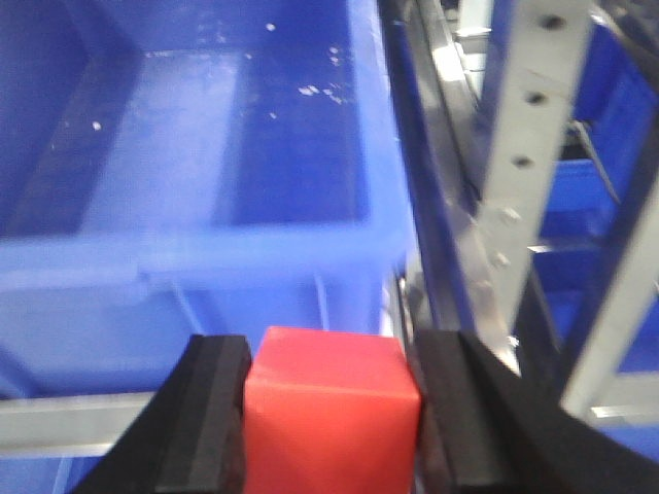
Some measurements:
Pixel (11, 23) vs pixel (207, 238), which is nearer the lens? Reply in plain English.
Pixel (207, 238) is closer to the camera.
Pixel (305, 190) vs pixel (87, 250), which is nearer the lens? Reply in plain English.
Pixel (87, 250) is closer to the camera.
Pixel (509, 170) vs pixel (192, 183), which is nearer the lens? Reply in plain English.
Pixel (509, 170) is closer to the camera.
